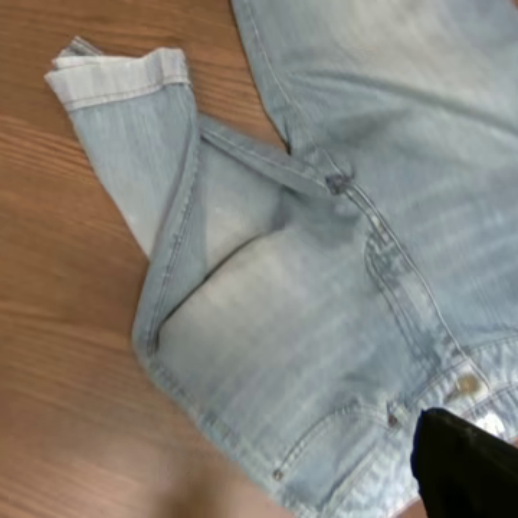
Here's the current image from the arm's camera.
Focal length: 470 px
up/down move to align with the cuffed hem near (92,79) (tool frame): up: 0.034 m
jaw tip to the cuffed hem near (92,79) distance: 0.380 m
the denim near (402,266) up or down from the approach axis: down
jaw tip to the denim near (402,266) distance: 0.375 m
